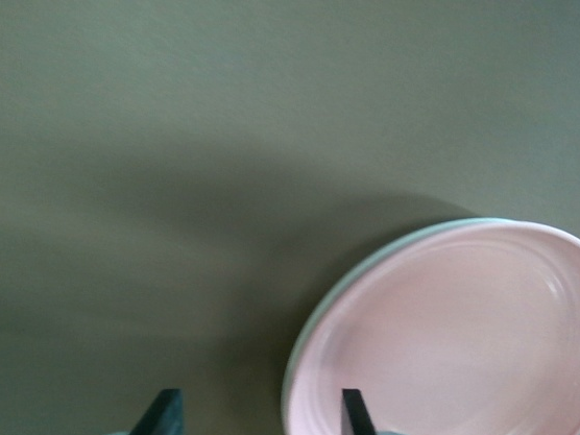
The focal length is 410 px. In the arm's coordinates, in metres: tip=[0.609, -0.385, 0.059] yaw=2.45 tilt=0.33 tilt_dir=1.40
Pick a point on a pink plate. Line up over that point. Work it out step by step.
Pink plate: pixel (472, 331)
Spot straight below the gripper: (247, 325)
Error right in the image ≈ 0.136 m
Error up in the image ≈ -0.018 m
Image right, in the arm's axes = (cos(yaw), sin(yaw)) = (cos(2.45), sin(2.45)) = (-0.770, 0.638)
Image up, in the arm's axes = (-sin(yaw), cos(yaw)) = (-0.638, -0.770)
Move = error right * image right + error up * image up = 0.136 * (-0.770, 0.638) + (-0.018) * (-0.638, -0.770) = (-0.093, 0.101) m
Target = tip + move = (0.609, -0.385) + (-0.093, 0.101) = (0.516, -0.284) m
Length of the move = sqrt((-0.093)^2 + 0.101^2) = 0.137 m
Lined up to begin with (within 0.02 m)? 0.137 >= 0.02, so no
